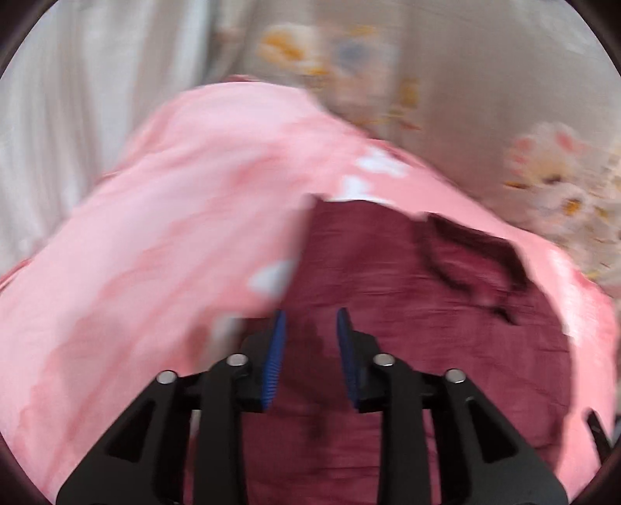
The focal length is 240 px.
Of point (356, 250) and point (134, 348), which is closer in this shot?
point (134, 348)

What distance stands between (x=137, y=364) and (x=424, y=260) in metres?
0.343

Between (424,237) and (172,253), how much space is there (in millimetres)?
319

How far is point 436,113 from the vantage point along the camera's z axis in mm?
360

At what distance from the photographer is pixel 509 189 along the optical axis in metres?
0.374

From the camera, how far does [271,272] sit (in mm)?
254

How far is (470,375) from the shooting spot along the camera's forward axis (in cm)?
19.2

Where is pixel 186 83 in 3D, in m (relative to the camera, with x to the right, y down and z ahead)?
(-0.261, -0.355, 0.358)

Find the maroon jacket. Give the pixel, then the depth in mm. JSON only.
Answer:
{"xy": [408, 334], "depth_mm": 215}

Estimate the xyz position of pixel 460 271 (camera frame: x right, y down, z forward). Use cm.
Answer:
(20.4, 2.5, 28.0)

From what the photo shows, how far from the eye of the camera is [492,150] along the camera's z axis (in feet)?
1.103

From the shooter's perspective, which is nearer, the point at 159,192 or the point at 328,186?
the point at 159,192

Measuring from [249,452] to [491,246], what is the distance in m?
0.412

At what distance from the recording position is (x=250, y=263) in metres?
0.258

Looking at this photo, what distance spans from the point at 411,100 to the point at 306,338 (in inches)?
17.96

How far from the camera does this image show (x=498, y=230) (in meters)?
0.396

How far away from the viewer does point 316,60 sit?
1.255 feet

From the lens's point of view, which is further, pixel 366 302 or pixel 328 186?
pixel 328 186
